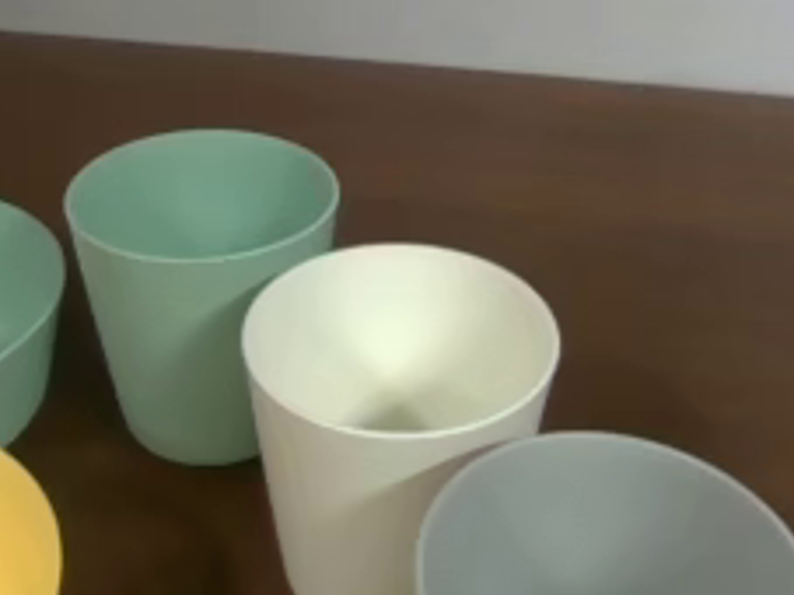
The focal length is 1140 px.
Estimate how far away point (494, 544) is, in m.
0.246
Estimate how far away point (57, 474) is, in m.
0.348
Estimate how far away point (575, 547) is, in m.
0.257
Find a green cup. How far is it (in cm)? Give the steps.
Location: (197, 211)
Edges: (202, 131), (202, 463)
Size in pixels = 463 - 131 = 332 px
True size ≈ 10.4 cm
Distance from the camera = focal length · true size / size in pixels = 1140 · 10.4 / 332 = 35.7 cm
